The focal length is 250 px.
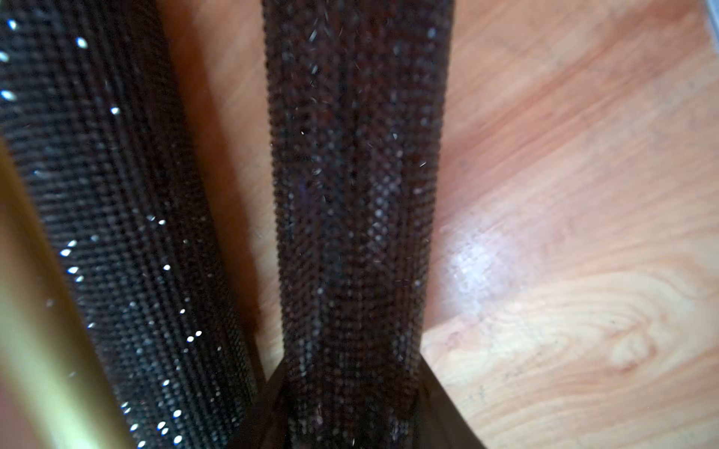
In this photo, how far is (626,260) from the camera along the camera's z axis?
0.084 metres

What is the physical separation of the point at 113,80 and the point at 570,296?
0.151 meters

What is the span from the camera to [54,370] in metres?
0.091

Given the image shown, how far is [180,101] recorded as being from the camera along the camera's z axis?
0.268ft

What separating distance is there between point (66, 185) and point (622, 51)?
0.146 metres

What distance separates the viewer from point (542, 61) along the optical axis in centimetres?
7.1

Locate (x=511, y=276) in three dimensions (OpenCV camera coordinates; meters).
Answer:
(0.057, 0.019, 0.091)

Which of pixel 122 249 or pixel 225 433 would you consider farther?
pixel 225 433

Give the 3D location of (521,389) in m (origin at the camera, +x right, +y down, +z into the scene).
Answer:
(0.070, 0.065, 0.105)

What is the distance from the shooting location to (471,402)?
110 millimetres

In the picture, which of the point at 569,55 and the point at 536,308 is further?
the point at 536,308

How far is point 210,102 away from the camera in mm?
85

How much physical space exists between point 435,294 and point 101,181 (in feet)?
0.349

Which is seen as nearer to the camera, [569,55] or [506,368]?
[569,55]

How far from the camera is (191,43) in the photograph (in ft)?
0.263

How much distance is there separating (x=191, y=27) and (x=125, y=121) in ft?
0.122

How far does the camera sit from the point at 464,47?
7.2 centimetres
